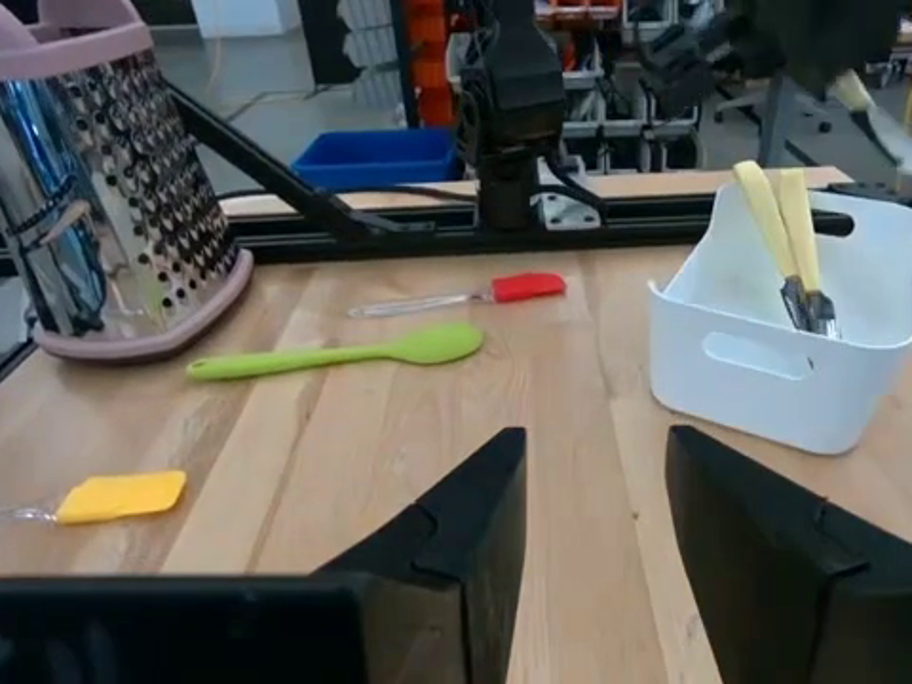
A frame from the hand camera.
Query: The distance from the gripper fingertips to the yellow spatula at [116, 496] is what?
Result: 33.1 centimetres
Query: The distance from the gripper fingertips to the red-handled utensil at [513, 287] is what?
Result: 39.6 centimetres
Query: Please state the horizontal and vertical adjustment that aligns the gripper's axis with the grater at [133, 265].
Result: 27.9 centimetres left, 3.7 centimetres down
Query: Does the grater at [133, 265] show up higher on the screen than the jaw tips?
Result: yes
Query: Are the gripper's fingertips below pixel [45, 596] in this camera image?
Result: no
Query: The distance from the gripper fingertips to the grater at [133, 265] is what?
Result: 41.5 centimetres
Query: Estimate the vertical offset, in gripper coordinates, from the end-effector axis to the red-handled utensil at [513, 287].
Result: 7.6 centimetres down
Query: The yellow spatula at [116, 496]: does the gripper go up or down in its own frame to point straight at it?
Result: down
